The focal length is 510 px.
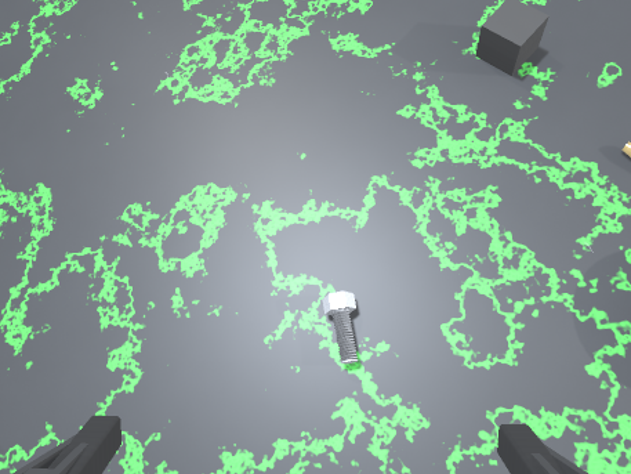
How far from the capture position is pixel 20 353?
0.830ft

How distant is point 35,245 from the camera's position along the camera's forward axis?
27.4 cm

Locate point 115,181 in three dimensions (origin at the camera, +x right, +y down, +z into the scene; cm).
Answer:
(-11.1, -3.1, 28.1)

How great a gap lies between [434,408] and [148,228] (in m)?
0.165

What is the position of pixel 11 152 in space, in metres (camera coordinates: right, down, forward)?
(-0.181, -0.050, 0.300)

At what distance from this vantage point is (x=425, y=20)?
11.27 inches

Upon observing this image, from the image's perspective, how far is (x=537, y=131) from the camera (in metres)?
0.252

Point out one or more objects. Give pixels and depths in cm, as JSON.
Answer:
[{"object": "bolt", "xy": [343, 322], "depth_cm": 22.4}, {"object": "cube", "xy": [511, 35], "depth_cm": 24.8}]

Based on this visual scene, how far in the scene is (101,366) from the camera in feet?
0.800

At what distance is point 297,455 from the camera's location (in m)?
0.217

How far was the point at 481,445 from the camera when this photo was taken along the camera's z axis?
0.681ft

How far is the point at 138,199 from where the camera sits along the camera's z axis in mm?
274

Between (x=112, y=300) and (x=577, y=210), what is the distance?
0.226 meters
